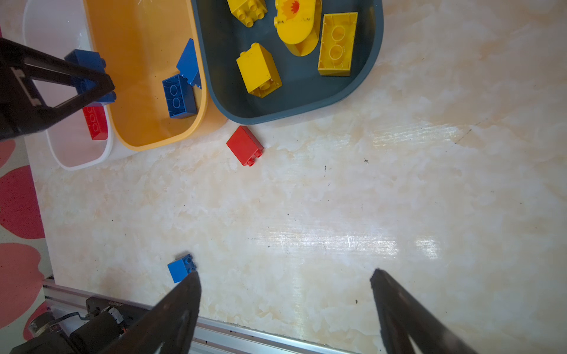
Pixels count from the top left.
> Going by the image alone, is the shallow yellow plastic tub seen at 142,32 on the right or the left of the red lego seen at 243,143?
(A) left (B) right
A
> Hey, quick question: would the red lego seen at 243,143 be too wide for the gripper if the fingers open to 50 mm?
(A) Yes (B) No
B
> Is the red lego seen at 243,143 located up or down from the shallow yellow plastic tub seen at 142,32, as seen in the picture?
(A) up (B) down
B
